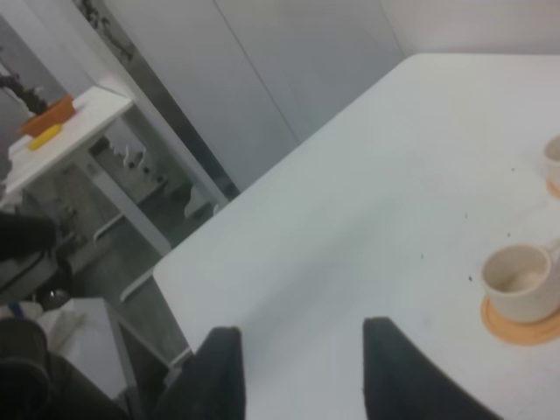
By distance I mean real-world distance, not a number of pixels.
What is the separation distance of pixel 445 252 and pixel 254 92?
51.38 inches

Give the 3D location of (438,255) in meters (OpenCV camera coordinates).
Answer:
(0.160, 0.045, 0.546)

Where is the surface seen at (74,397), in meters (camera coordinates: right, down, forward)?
(-0.186, 0.168, 0.483)

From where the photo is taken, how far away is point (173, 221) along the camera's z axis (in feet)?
8.679

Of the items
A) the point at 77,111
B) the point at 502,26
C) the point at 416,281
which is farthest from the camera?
the point at 77,111

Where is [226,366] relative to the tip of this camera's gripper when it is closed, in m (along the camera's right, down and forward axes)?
(-0.012, -0.002, -0.026)

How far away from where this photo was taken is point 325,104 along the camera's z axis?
4.841 ft

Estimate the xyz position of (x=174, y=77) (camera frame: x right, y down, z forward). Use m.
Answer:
(-0.387, -0.480, 1.925)

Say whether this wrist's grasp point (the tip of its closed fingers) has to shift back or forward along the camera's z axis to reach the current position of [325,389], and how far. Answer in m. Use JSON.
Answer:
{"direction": "forward", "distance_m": 0.368}

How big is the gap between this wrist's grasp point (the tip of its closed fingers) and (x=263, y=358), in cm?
46.0

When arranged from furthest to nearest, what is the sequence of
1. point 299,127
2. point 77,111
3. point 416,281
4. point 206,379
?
1. point 77,111
2. point 299,127
3. point 416,281
4. point 206,379

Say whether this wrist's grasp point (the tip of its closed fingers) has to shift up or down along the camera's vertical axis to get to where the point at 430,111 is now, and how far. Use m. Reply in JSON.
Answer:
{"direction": "up", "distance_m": 0.175}

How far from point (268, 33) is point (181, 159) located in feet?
3.056

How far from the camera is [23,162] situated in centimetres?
213.6

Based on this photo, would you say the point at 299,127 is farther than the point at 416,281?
Yes

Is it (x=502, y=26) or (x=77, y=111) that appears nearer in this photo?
(x=502, y=26)

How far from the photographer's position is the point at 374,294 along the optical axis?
54.9cm

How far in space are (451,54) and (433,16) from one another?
0.071 metres

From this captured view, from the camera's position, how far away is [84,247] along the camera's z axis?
299.8 centimetres

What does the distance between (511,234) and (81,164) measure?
1853 mm

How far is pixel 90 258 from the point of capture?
282.7 cm

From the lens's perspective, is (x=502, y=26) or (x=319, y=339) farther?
(x=502, y=26)

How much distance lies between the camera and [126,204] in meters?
2.221

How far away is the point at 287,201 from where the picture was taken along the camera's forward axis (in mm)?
797

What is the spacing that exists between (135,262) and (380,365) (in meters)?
2.512

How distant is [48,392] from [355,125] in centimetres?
60.3

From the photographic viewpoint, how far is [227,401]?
9.4cm
